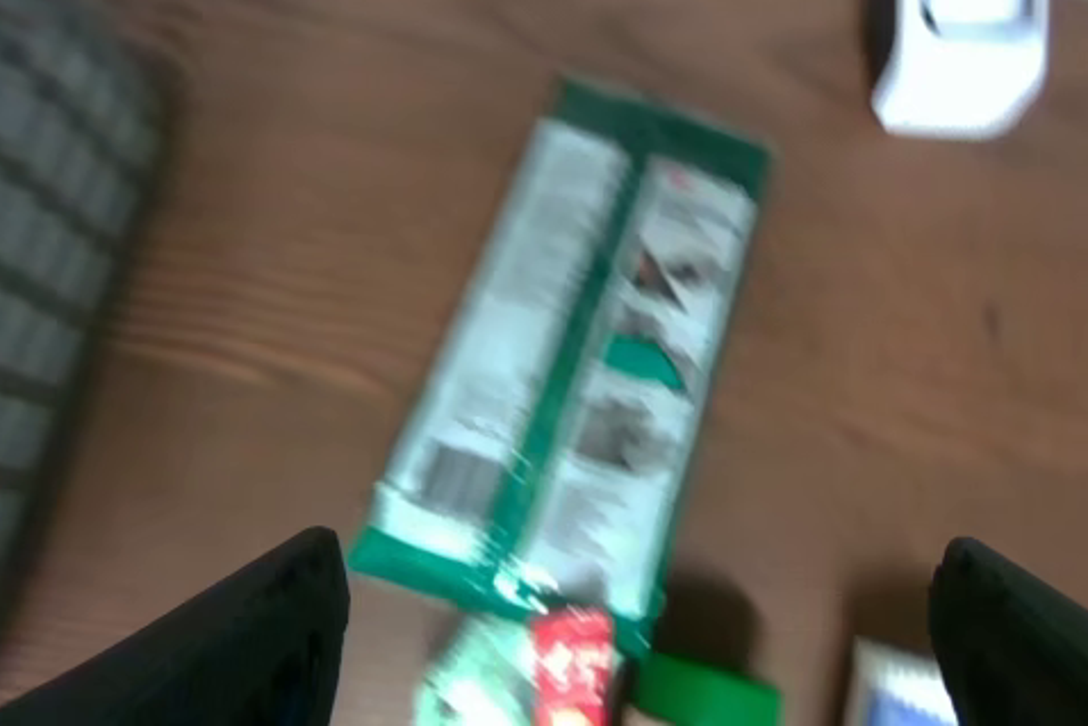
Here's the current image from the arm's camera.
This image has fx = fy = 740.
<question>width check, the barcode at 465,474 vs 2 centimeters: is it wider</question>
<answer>yes</answer>
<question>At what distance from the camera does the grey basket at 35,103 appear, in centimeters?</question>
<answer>about 27.8 centimeters</answer>
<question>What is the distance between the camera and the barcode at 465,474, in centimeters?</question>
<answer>about 34.8 centimeters</answer>
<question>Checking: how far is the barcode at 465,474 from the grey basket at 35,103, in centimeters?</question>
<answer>about 22.5 centimeters</answer>
